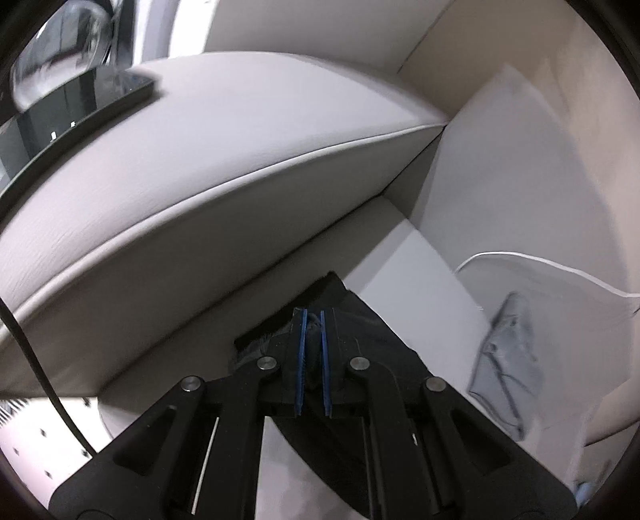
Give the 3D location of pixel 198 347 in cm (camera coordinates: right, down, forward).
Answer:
(-13.2, 10.2, 24.1)

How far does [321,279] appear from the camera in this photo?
1.035 feet

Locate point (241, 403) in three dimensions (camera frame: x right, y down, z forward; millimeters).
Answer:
(-20, 39, 55)

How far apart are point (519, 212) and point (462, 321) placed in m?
0.259

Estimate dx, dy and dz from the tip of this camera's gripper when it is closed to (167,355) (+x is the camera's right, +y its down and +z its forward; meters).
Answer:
(-0.166, 0.075, 0.091)

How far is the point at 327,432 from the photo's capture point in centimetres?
22.0

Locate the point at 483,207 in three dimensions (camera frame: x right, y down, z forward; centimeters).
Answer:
(34.3, -10.1, 42.2)

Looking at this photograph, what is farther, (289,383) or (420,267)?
(420,267)

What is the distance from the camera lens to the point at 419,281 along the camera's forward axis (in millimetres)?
430

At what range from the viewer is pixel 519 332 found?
385mm

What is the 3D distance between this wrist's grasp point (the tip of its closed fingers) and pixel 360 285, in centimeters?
24.3

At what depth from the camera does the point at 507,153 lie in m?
0.341

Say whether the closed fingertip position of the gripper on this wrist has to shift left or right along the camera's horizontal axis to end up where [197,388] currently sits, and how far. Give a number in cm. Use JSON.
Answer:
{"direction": "left", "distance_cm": 3.5}

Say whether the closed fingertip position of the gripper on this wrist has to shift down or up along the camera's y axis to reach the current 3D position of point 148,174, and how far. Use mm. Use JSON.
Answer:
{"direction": "up", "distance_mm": 76}

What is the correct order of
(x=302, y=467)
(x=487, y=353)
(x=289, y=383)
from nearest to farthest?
(x=289, y=383) < (x=302, y=467) < (x=487, y=353)

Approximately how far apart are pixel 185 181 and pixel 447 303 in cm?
48.3

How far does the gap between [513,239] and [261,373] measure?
0.552 meters

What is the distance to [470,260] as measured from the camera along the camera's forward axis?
48.8 centimetres

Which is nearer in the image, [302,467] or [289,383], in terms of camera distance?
[289,383]

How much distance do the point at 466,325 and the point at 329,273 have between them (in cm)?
34.1

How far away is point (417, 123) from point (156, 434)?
1.243ft

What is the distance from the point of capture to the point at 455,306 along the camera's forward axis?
44.7 centimetres

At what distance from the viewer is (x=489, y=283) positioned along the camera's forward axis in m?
0.478

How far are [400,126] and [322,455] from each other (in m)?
0.381

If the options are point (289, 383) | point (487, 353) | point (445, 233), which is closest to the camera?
point (289, 383)

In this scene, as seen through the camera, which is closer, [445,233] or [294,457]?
[294,457]

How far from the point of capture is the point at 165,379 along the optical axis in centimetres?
20.8
